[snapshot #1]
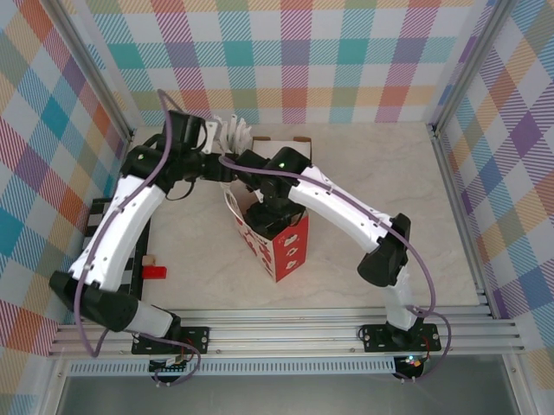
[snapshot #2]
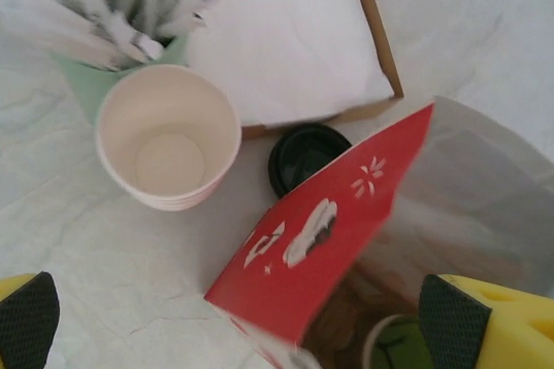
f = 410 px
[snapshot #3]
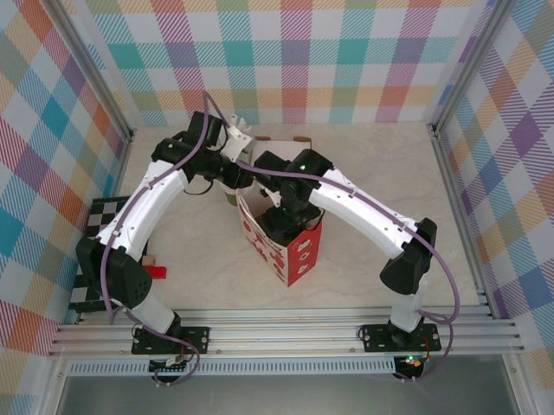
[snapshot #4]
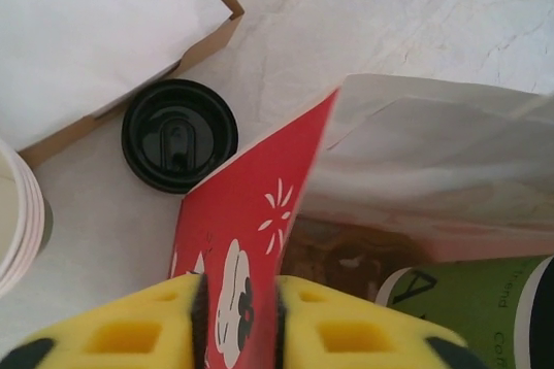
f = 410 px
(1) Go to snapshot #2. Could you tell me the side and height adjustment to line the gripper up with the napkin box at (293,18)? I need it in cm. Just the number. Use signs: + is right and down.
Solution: +6.0, -0.4
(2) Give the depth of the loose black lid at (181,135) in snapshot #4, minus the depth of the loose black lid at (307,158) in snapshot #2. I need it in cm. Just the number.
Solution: -7.5
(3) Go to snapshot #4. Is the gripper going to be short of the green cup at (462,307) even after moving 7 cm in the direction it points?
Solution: No
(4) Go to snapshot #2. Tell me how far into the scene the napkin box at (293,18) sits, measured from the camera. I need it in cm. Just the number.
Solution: 42.2
